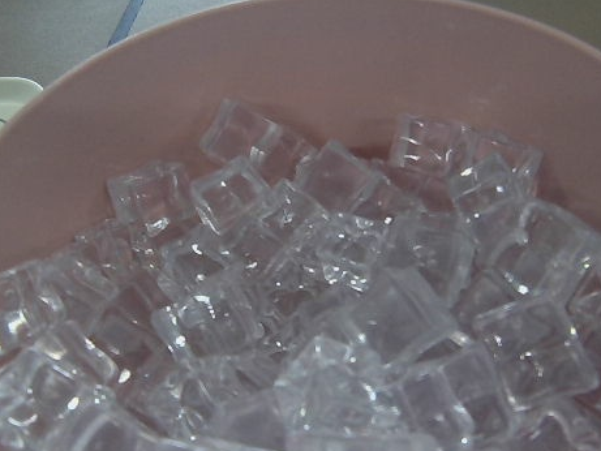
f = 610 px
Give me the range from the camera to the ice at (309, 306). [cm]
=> 19.1
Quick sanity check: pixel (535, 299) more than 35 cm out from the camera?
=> no
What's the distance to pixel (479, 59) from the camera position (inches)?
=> 8.5
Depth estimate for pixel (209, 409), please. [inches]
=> 6.6
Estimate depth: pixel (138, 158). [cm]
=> 22.6
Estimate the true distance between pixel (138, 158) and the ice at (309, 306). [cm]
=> 8.8
